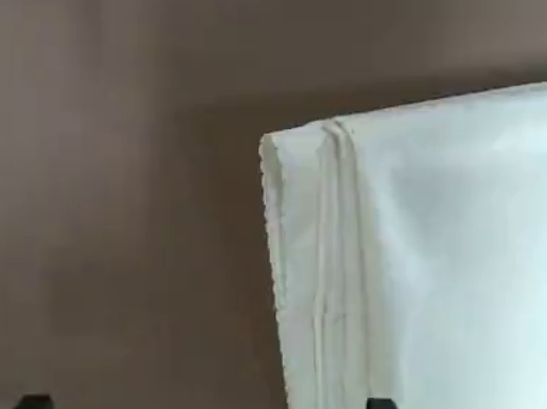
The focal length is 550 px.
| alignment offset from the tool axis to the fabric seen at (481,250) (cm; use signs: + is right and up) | [12.2, 2.8] |
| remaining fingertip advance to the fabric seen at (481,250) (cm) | 11.2 |
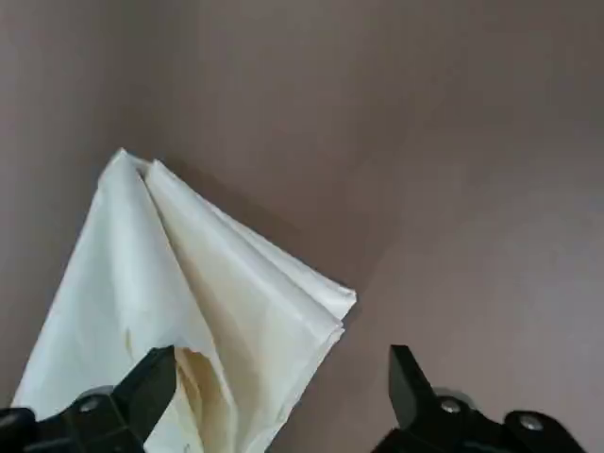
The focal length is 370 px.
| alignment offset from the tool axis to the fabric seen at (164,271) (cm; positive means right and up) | [-6.6, 2.5] |
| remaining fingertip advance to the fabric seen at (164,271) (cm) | 3.9 |
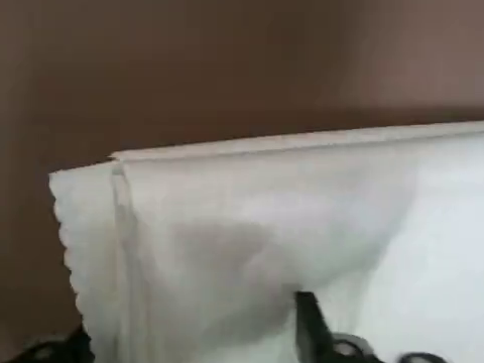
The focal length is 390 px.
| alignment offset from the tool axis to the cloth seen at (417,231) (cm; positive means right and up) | [8.1, 3.0] |
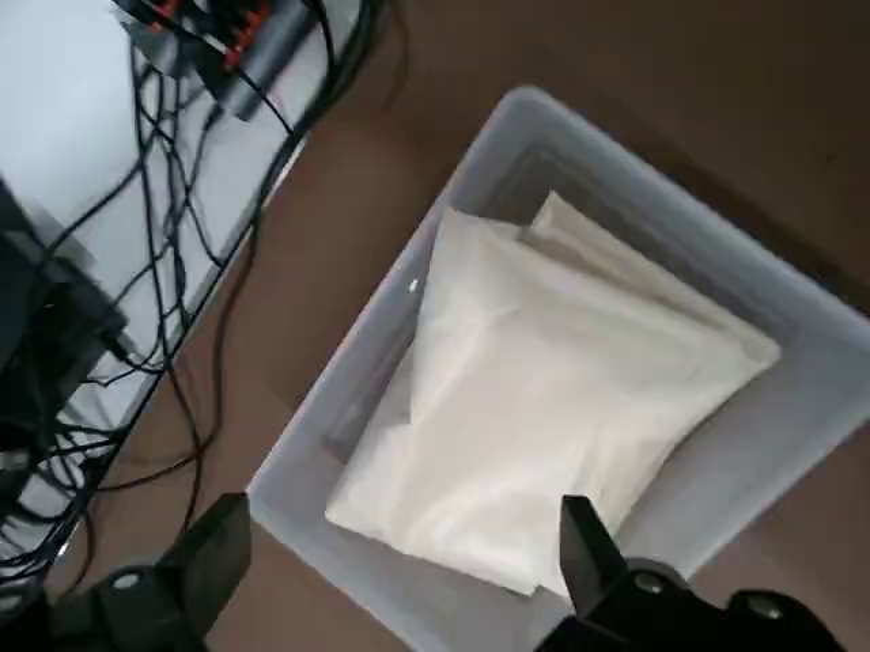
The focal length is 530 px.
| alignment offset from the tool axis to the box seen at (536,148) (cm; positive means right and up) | [7.3, 15.1] |
